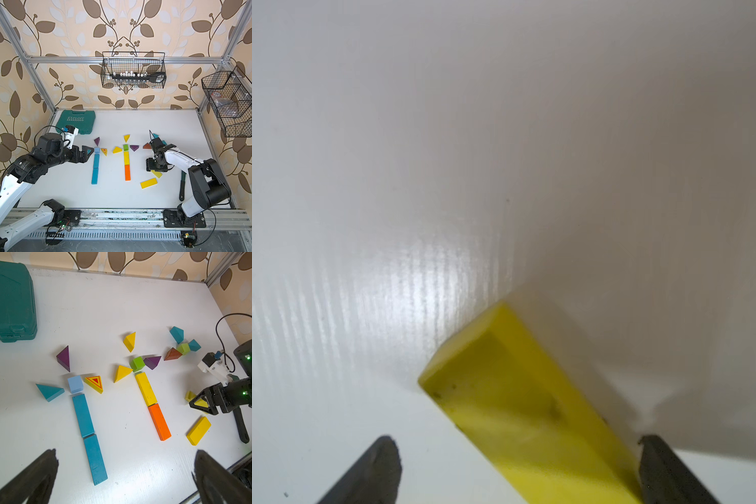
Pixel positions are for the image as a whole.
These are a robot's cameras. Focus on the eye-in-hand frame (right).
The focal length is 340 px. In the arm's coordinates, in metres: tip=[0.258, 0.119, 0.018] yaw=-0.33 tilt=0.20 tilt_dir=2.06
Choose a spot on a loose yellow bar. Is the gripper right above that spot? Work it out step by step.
Loose yellow bar: at (525, 419)
Spot straight below the gripper: (516, 456)
Error right in the image ≈ 0.002 m
Error up in the image ≈ 0.012 m
Image right, in the arm's axes = (cos(yaw), sin(yaw)) = (cos(-0.33), sin(-0.33)) = (0.946, -0.324)
Image up, in the arm's axes = (-sin(yaw), cos(yaw)) = (0.324, 0.946)
Move = error right × image right + error up × image up = 0.002 × (0.946, -0.324) + 0.012 × (0.324, 0.946) = (0.006, 0.011) m
Goal = tip + move = (0.258, 0.119) + (0.006, 0.011) = (0.264, 0.130) m
Length of the move = √(0.006² + 0.011²) = 0.013 m
Lined up (within 0.02 m)? 0.013 < 0.02, so yes
